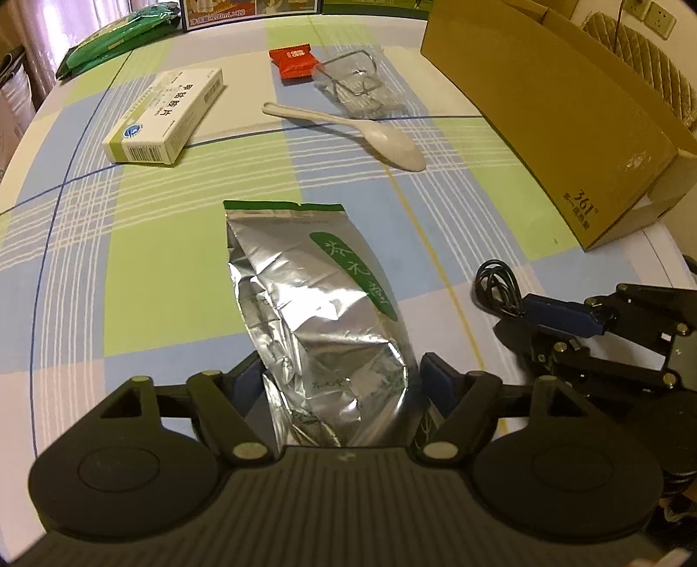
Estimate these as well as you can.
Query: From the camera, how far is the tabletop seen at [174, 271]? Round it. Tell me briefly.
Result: About 18 cm.
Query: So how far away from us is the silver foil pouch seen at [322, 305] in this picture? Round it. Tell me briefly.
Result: Roughly 13 cm from the viewpoint.
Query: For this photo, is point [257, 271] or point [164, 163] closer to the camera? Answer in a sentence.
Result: Point [257, 271] sits closer.
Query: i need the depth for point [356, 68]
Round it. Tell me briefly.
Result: Depth: 27 cm.
